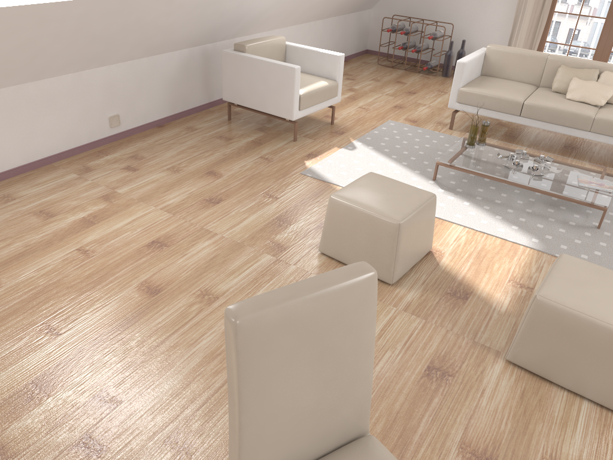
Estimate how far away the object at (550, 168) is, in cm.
384.6
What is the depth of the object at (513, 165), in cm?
384.9
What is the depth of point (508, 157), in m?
3.96
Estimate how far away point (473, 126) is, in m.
4.02
